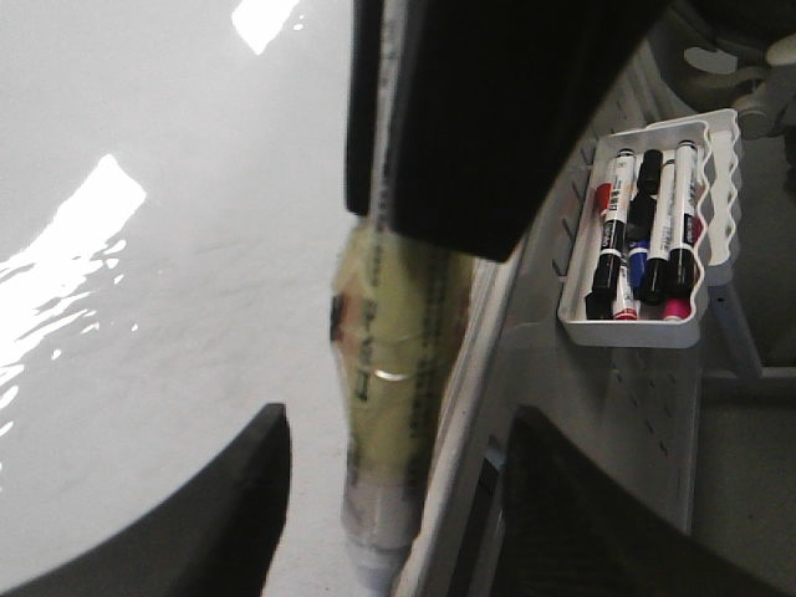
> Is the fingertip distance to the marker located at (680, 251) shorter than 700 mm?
yes
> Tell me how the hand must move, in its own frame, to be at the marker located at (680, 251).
189 mm to the right, 57 mm down and 284 mm forward
